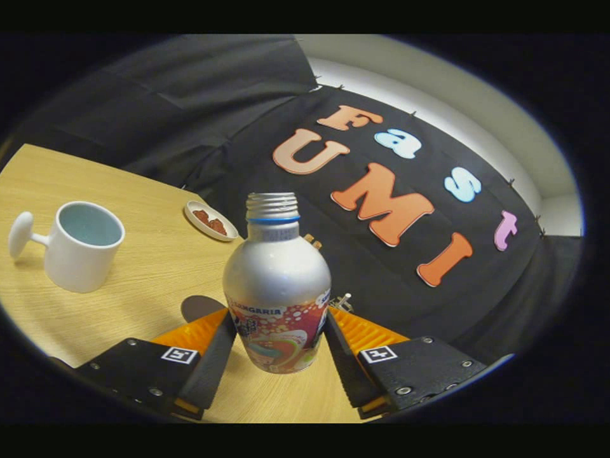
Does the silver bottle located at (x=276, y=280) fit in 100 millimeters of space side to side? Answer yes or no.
yes
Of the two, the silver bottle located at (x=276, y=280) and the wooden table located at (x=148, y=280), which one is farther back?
the wooden table
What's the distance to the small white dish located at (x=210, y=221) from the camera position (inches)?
24 inches
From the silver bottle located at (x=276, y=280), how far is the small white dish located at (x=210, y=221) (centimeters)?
55 centimeters
